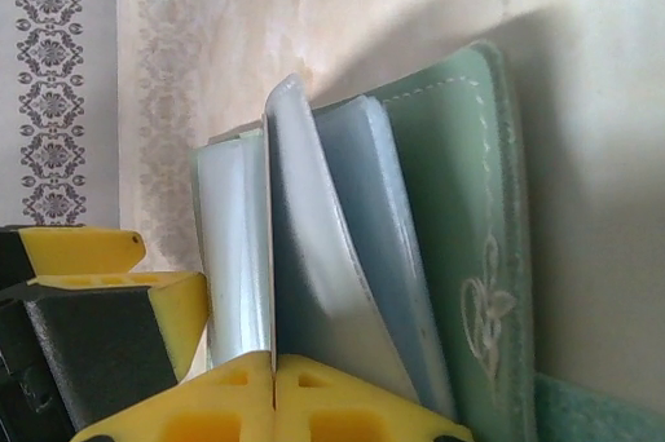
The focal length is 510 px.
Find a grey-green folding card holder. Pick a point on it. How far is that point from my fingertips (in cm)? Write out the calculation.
Where the fingertips would meet: pixel (277, 379), depth ≈ 9.3 cm
Grey-green folding card holder: pixel (453, 111), depth ≈ 7.2 cm
Forward = object depth - fingertip depth = 7.2 - 9.3 = -2.1 cm
Right of the fingertips ≈ 2.5 cm
Down from the fingertips ≈ -4.6 cm
Distance = √(forward² + right² + down²) = √((-2.1)² + 2.5² + (-4.6)²) = 5.6 cm
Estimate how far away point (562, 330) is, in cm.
6.0
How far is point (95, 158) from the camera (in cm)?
60.8
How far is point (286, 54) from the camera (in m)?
0.133
